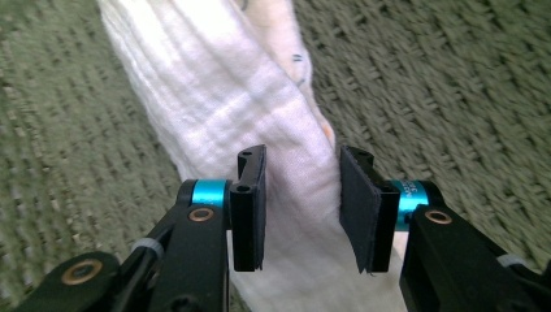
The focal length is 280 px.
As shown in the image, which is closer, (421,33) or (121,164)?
(421,33)

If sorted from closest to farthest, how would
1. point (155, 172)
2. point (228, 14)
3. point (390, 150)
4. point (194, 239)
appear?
point (194, 239) → point (228, 14) → point (390, 150) → point (155, 172)

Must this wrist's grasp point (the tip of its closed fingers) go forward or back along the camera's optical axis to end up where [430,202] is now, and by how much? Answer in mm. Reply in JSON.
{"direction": "back", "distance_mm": 36}

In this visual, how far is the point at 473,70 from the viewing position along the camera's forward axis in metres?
0.117

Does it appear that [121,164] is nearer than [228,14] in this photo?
No

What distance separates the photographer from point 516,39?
4.43 inches

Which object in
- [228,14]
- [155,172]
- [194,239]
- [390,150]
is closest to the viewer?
[194,239]

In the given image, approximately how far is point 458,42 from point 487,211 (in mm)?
72

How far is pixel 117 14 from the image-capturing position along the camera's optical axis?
0.120 m

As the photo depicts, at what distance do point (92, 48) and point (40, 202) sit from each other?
0.280ft

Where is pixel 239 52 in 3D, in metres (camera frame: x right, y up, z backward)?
(-0.013, 0.038, -0.103)

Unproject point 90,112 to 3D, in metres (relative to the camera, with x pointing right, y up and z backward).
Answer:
(-0.101, 0.024, -0.153)

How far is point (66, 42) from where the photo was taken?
0.153 m

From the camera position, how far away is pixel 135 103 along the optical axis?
147mm

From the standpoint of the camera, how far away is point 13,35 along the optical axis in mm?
161

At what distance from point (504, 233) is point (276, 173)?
0.099 meters

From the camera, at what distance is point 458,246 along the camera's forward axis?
6.0cm

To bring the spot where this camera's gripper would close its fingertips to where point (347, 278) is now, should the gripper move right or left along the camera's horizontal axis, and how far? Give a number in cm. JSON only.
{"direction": "right", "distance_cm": 1.9}

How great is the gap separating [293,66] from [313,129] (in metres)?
0.028

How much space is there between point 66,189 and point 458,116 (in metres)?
0.204

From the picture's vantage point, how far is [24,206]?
13.7 cm

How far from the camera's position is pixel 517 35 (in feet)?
0.368

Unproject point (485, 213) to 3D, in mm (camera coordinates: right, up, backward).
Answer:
(88, -24, -117)

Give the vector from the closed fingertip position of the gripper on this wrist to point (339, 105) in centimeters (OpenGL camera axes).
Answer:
(2.0, 3.0, -1.5)

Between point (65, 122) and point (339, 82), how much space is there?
0.494ft

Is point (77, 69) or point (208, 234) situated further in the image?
point (77, 69)

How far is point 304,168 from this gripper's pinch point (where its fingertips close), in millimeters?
10
